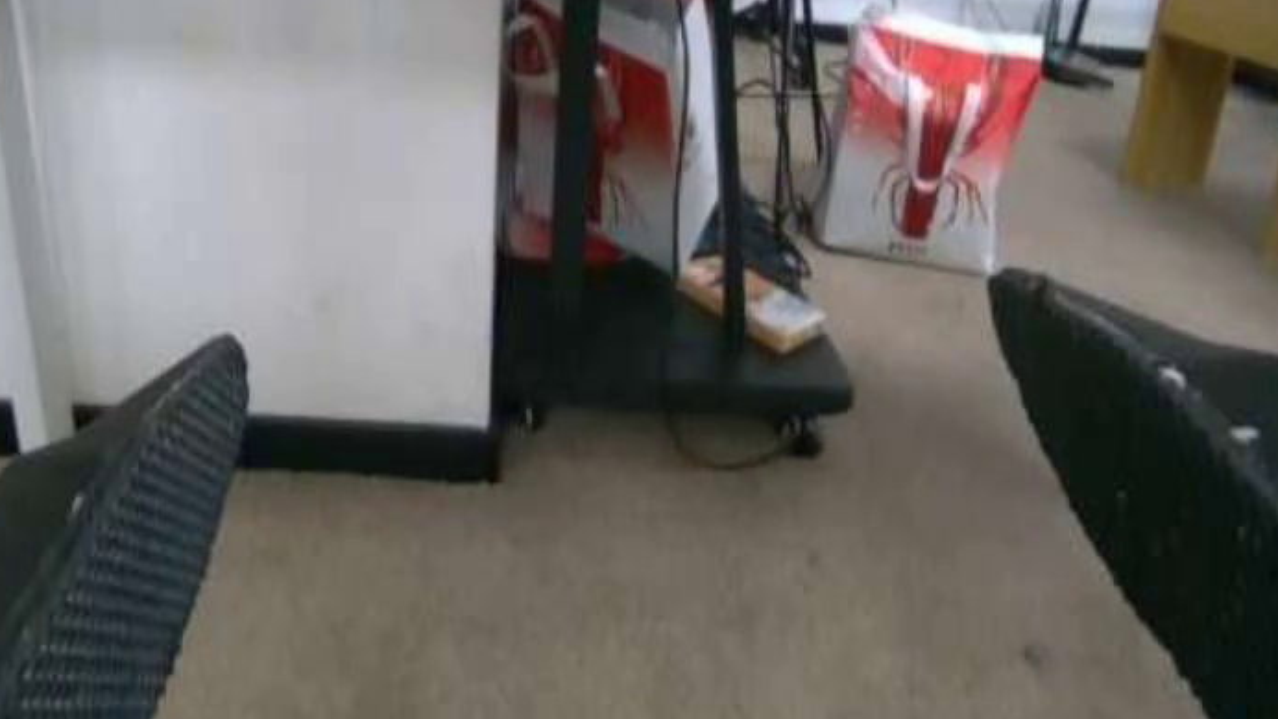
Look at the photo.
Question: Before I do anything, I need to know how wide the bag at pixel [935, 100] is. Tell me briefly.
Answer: Width-wise, the bag at pixel [935, 100] comes in at 28.6 centimetres.

